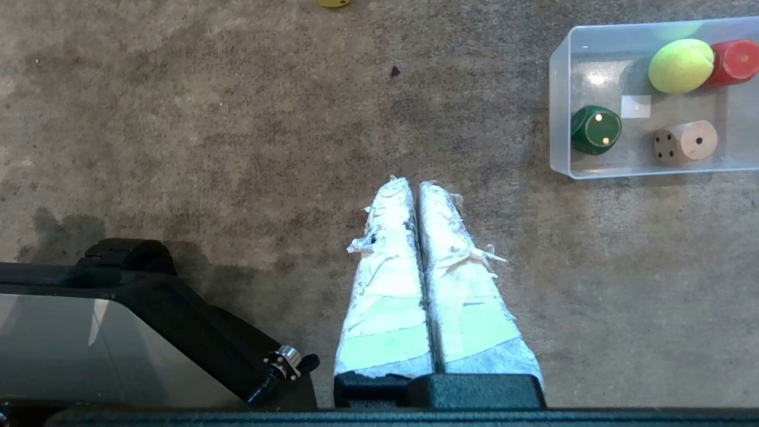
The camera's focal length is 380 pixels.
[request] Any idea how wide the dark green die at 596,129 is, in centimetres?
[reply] approx. 6.1 centimetres
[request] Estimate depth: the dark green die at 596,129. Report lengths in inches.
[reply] approx. 18.8 inches
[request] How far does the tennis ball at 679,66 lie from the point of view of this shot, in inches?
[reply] approx. 18.5 inches
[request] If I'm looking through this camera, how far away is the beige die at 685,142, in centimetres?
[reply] approx. 48.0 centimetres
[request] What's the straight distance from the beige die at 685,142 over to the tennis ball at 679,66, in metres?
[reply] approx. 0.094 metres
